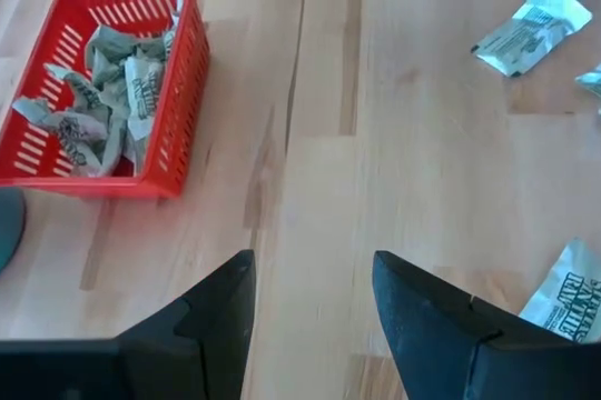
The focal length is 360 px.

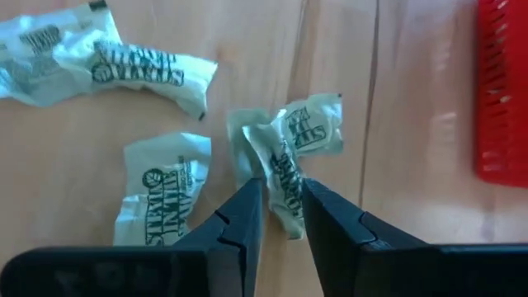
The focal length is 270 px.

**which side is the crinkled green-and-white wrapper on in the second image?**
left

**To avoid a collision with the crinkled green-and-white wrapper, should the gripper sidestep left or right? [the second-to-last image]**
left

